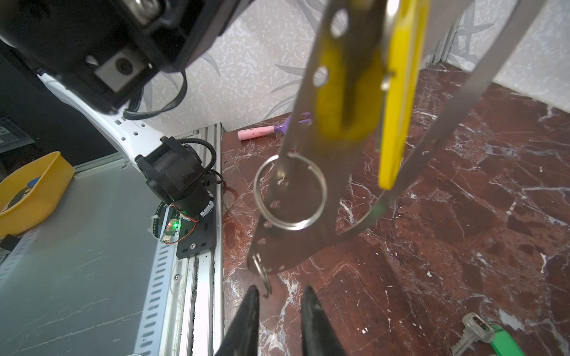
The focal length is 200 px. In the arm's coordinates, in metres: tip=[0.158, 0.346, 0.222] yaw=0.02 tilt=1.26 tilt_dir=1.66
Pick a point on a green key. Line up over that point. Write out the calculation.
Green key: at (490, 335)
Where the gripper would land: (311, 353)
Gap right in the picture ≈ 0.196 m
Gap up in the picture ≈ 0.008 m
Picture right, in the arm's axes = (cos(yaw), sin(yaw)) = (cos(0.02), sin(0.02)) = (1.000, 0.020)
Picture up, in the arm's axes = (-sin(yaw), cos(yaw)) = (-0.020, 1.000)
Move = gap right × picture right + gap up × picture up = 0.196 × (1.000, 0.020) + 0.008 × (-0.020, 1.000) = (0.196, 0.012) m
New position = tip + move = (0.158, 0.346) + (0.196, 0.012) = (0.354, 0.358) m
Length of the move = √(0.196² + 0.012²) = 0.196 m
Lined up already (within 0.02 m)? 0.196 ≥ 0.02, so no
